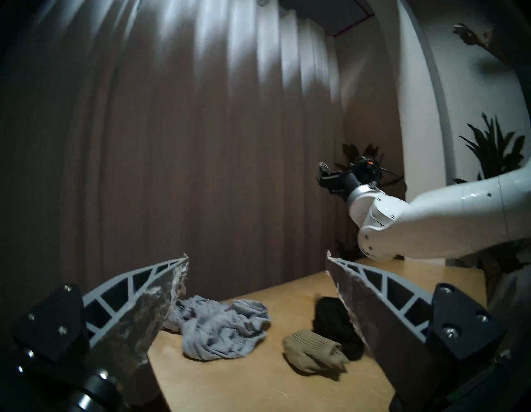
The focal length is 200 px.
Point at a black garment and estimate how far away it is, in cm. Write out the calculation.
Position in the image: (332, 324)
Edges: (318, 299), (349, 360)
Size in the image = √((349 − 318)² + (360 − 299)²) = 68 px
Real size ≈ 13.2 cm
Depth = focal length × real size / size in the image = 200 × 13.2 / 68 = 38.8 cm
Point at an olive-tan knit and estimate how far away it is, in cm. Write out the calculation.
Position in the image: (310, 352)
Edges: (306, 372), (322, 336)
Size in the image = √((322 − 306)² + (372 − 336)²) = 39 px
Real size ≈ 6.2 cm
Depth = focal length × real size / size in the image = 200 × 6.2 / 39 = 31.8 cm
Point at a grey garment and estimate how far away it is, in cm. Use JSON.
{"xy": [216, 331], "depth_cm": 35.1}
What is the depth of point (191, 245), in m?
1.061
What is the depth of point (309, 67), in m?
1.629
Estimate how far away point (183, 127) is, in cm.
104.0
